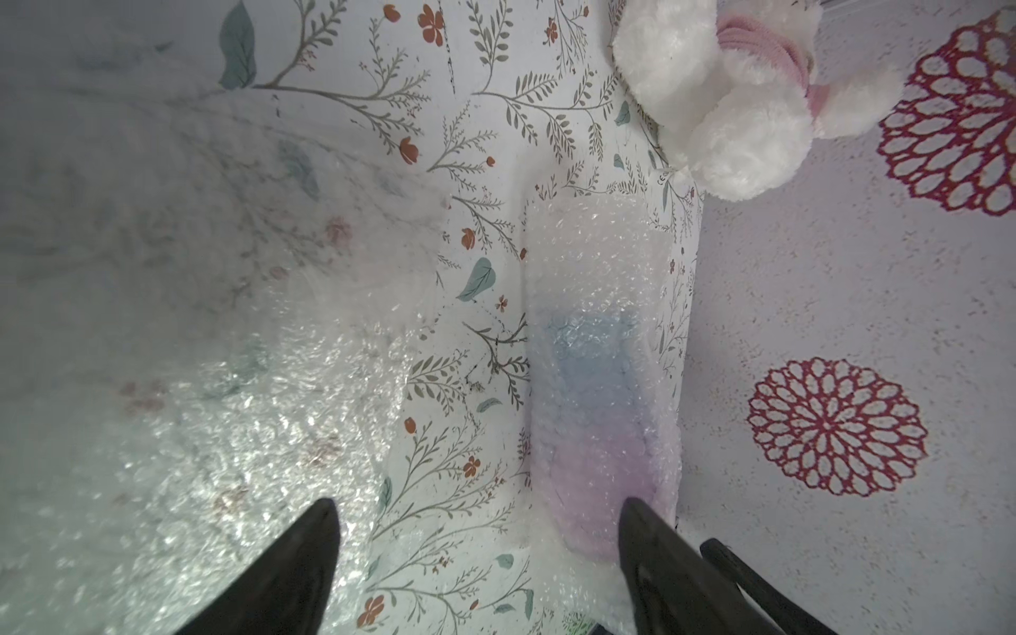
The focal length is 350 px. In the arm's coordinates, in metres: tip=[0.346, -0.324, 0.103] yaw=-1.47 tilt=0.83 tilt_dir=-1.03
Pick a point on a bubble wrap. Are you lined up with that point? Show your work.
Bubble wrap: pixel (605, 413)
Going straight down, the gripper lands at: (338, 411)
Gap right in the image: about 0.157 m
Gap up in the image: about -0.033 m
Image right, in the arm's axes = (cos(yaw), sin(yaw)) = (cos(-1.47), sin(-1.47)) = (0.101, -0.995)
Image up, in the arm's axes = (-sin(yaw), cos(yaw)) = (0.995, 0.101)
Move = gap right * image right + gap up * image up = 0.157 * (0.101, -0.995) + (-0.033) * (0.995, 0.101) = (-0.017, -0.160) m
New position = tip + move = (0.346, -0.324) + (-0.017, -0.160) = (0.329, -0.484) m
Length of the move = sqrt((-0.017)^2 + (-0.160)^2) = 0.161 m
Lined up (within 0.02 m)? 0.161 >= 0.02, so no
